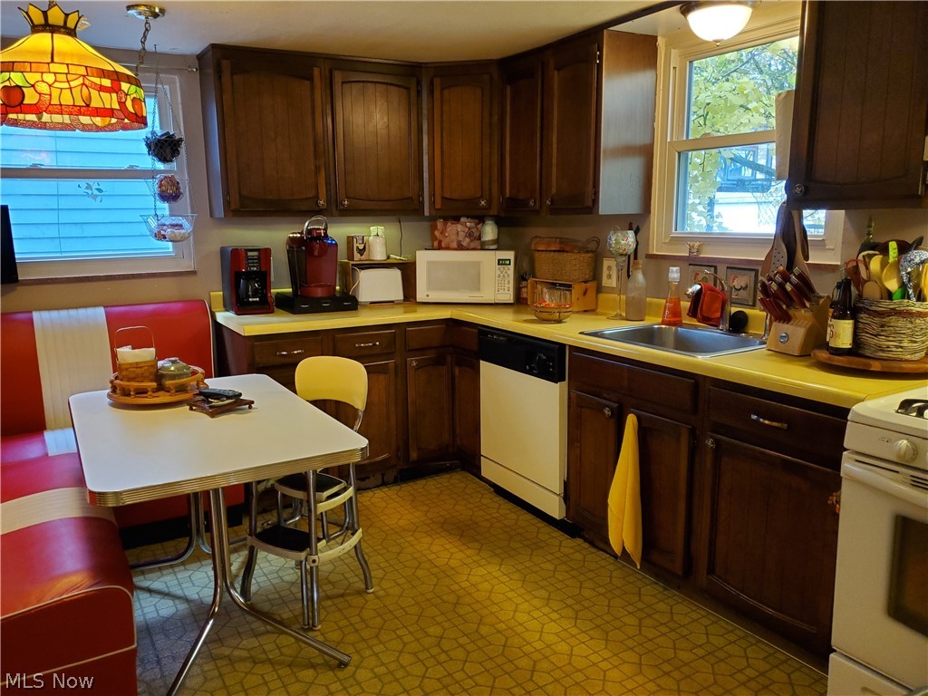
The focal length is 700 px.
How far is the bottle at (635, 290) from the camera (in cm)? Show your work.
Edge pixels: (636, 260), (635, 321)
Real size ~ 26.9 cm
Size in pixels = sqrt((636 - 635)**2 + (321 - 260)**2) = 61 px
Distance = focal length * real size / size in pixels = 700 * 26.9 / 61 = 308.7 cm
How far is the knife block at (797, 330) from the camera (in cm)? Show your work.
Edge pixels: (770, 327), (827, 327)
Real size ~ 19.3 cm
Size in pixels = 827 - 770 = 57 px
Distance = focal length * real size / size in pixels = 700 * 19.3 / 57 = 237.0 cm
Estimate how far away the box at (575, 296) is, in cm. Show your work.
Edge pixels: (527, 294), (597, 297)
Real size ~ 36.3 cm
Size in pixels = sqrt((597 - 527)**2 + (297 - 294)**2) = 70 px
Distance = focal length * real size / size in pixels = 700 * 36.3 / 70 = 363.0 cm
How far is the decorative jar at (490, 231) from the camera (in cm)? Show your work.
Edge pixels: (489, 217), (489, 249)
Real size ~ 18.1 cm
Size in pixels = 249 - 217 = 32 px
Distance = focal length * real size / size in pixels = 700 * 18.1 / 32 = 395.9 cm
